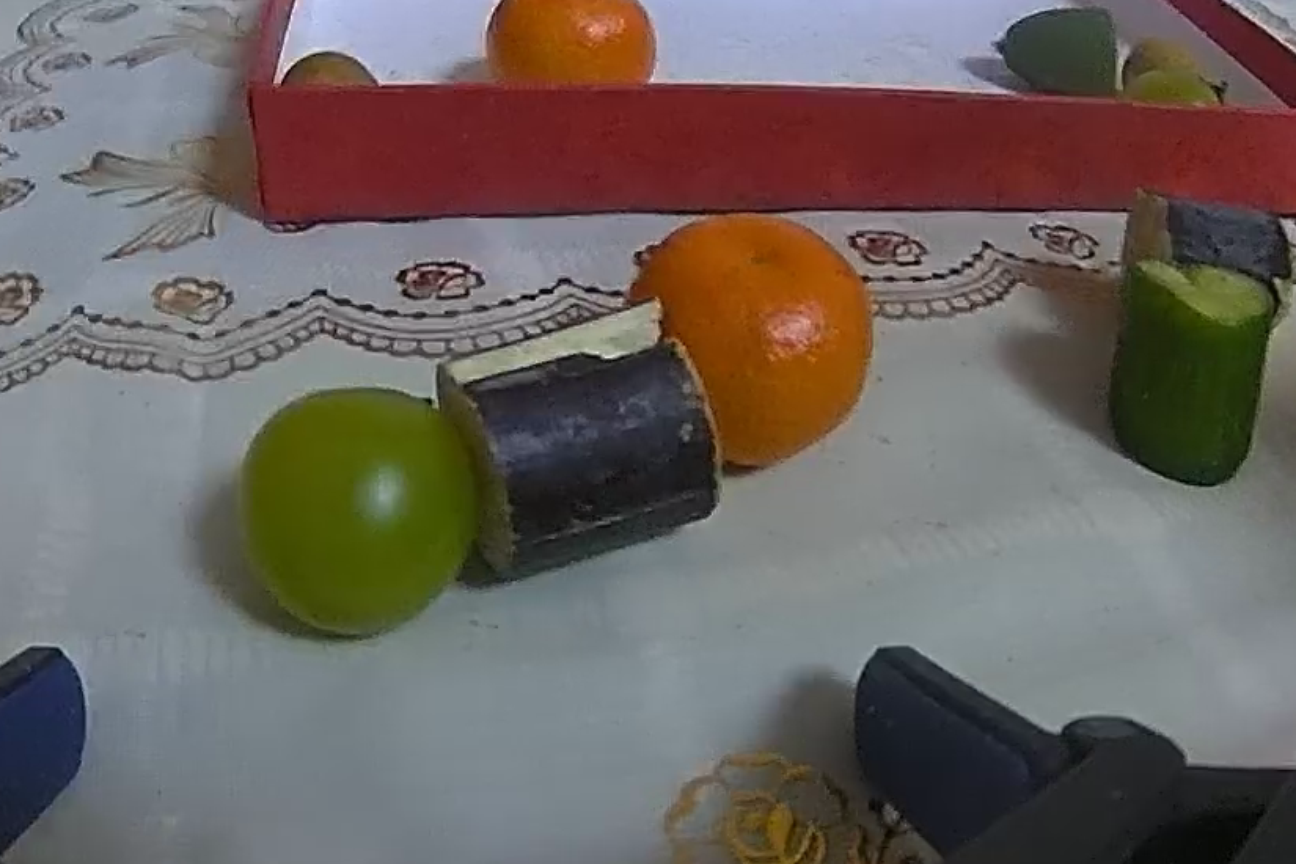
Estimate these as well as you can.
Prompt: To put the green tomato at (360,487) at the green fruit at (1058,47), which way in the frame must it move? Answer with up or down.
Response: up

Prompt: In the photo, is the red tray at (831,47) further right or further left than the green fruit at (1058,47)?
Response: left

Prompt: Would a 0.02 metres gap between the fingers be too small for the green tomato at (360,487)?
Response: yes

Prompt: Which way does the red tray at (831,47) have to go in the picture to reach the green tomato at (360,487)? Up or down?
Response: down

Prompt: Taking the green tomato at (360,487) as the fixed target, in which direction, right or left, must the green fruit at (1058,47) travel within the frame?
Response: left

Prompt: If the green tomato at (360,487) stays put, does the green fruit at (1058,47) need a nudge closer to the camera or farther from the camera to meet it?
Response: closer

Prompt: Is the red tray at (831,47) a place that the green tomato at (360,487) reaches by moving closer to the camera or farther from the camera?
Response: farther

